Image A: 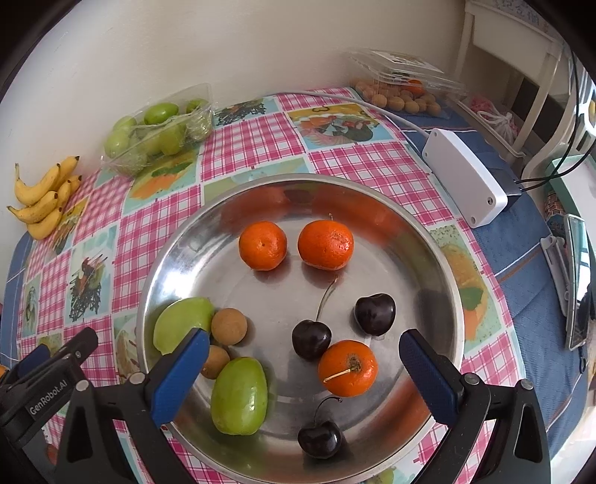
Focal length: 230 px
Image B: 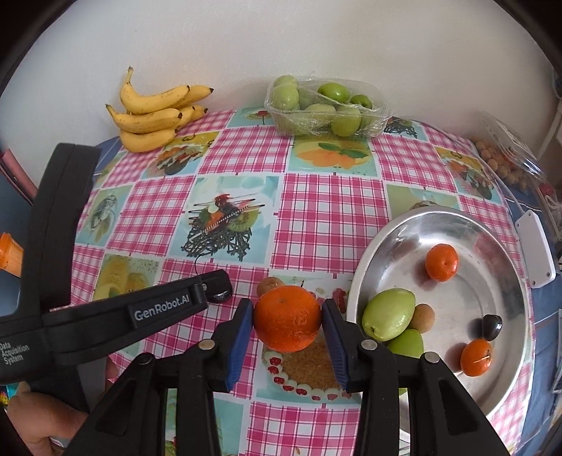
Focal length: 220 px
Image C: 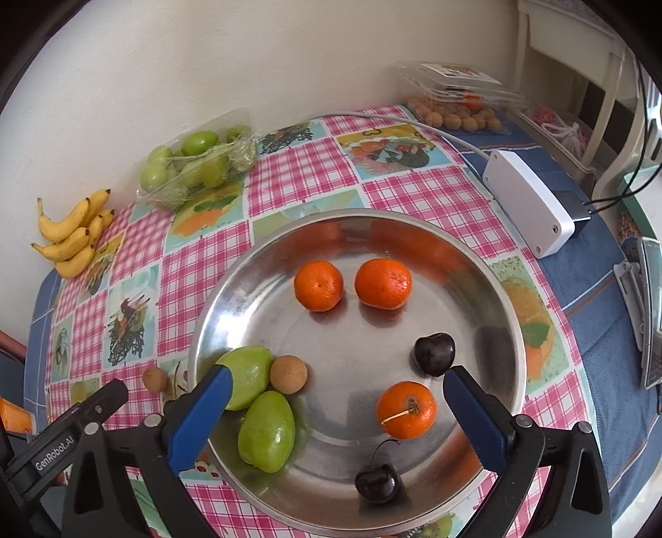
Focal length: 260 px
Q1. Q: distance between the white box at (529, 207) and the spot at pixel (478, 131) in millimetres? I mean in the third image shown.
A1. 193

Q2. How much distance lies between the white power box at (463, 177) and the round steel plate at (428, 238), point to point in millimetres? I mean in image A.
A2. 106

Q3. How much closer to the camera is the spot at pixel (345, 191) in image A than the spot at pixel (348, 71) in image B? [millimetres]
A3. 100

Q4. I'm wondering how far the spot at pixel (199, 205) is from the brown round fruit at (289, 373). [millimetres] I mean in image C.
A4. 259

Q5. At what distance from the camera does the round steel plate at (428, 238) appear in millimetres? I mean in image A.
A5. 151

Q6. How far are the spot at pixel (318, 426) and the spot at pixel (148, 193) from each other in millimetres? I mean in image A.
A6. 306

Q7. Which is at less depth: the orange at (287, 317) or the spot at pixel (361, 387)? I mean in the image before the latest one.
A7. spot at pixel (361, 387)

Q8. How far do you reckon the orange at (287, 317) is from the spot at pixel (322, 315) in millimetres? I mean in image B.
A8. 20

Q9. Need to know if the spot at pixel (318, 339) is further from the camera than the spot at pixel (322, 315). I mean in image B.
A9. yes

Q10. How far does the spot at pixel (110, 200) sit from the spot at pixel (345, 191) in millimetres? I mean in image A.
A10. 331

